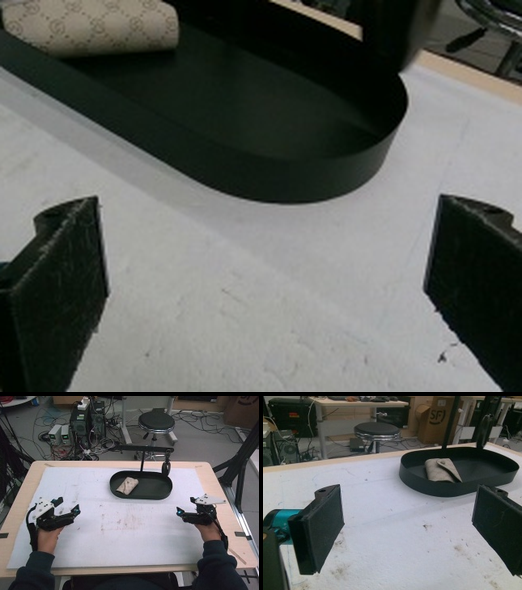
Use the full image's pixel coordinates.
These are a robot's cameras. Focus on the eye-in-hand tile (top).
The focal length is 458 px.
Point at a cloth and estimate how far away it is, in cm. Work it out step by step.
Position in the image: (95, 24)
Opposite edges: (4, 28), (177, 28)
Span in the image = 177 − 4 = 173 px
True span ≈ 10.5 cm
Depth = focal length × true span / span in the image = 458 × 10.5 / 173 = 27.8 cm
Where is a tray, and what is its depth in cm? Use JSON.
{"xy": [248, 156], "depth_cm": 21.6}
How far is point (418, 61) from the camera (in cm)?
37.4
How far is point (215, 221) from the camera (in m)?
0.223
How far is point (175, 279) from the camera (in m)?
0.198
